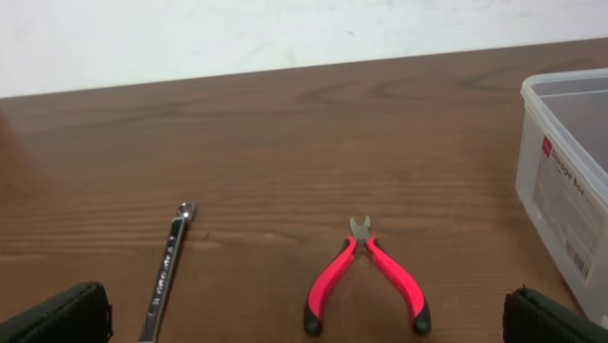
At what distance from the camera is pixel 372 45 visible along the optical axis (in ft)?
1.89

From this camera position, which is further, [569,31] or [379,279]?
[569,31]

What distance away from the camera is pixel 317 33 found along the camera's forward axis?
1.861 feet

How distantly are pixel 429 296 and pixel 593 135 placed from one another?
194 mm

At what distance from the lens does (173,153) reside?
18.12 inches

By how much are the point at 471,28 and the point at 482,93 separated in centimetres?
13.3

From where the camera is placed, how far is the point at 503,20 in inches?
21.57

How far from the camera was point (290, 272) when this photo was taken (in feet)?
1.01

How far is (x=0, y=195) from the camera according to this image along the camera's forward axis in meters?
0.44

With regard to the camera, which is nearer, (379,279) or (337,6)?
(379,279)

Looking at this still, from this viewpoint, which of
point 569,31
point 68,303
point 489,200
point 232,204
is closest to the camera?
point 68,303

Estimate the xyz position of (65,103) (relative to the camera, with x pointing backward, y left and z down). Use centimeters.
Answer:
(-61.2, 36.1, -10.3)

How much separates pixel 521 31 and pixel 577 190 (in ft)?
1.33

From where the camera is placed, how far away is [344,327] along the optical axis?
10.45 inches

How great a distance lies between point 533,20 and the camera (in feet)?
1.79

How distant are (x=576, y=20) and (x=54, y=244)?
2.232 feet

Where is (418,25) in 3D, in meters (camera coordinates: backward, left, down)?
(-0.556, -0.158, -0.202)

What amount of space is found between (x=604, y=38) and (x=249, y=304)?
0.60m

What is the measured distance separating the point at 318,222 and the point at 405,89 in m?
0.25

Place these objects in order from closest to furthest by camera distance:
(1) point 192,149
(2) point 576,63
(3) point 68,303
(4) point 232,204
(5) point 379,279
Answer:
(3) point 68,303 → (5) point 379,279 → (4) point 232,204 → (1) point 192,149 → (2) point 576,63

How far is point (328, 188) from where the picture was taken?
0.38m

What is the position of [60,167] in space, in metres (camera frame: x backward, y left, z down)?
(-0.467, 0.280, -0.005)

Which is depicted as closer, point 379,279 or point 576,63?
point 379,279
